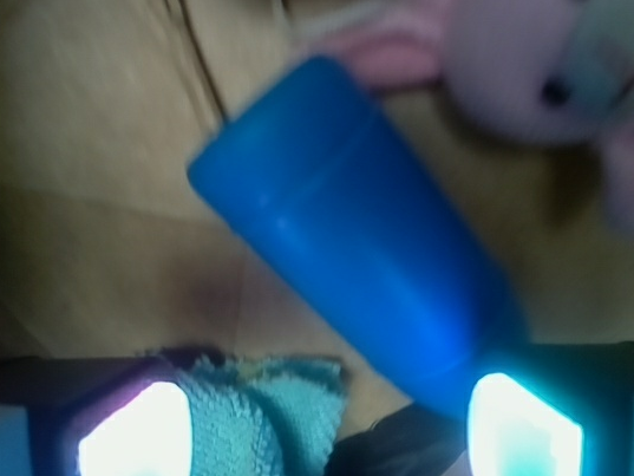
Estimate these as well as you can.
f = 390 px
distance camera the pink plush toy seen at (580, 53)
In millimeters, please. No need to be exact. Leave out the unit.

53

Is it more than 27 mm from the camera to pixel (332, 216)? True or false?

true

Is pixel (384, 182) out past 100 mm from the camera? True or false?

false

what depth is pixel (21, 54) at
In millimeters, please. No need to be exact. Leave out the unit.

85

Camera distance of pixel (567, 305), in millimeters? No need to be exact. Leave out the unit.

100

